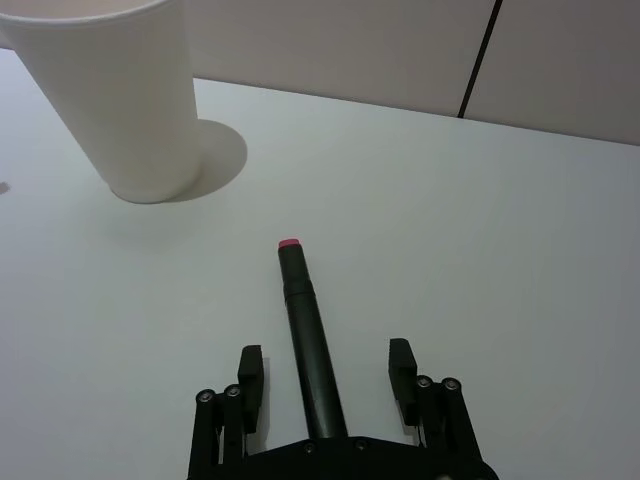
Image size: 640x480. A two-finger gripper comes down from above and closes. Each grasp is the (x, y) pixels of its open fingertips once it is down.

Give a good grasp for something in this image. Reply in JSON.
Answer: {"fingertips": [[268, 340], [344, 325]]}

